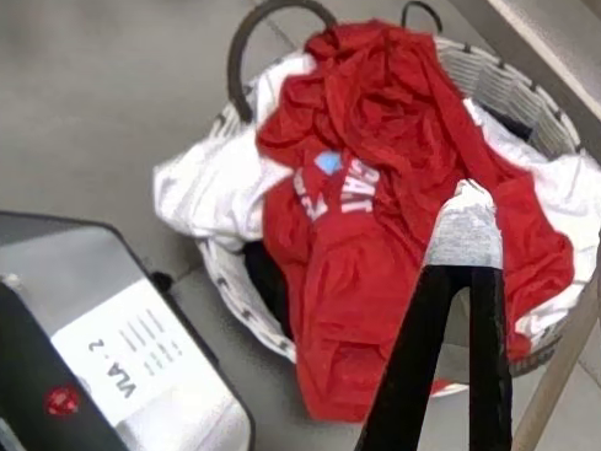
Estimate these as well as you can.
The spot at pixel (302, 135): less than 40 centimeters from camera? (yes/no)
no
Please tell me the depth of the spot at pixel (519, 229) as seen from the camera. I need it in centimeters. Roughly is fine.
Relative to the camera, the spot at pixel (519, 229) sits at a depth of 69 centimeters.
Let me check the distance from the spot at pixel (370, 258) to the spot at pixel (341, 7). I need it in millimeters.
Straight-line distance, the spot at pixel (370, 258) to the spot at pixel (341, 7): 587 millimeters.
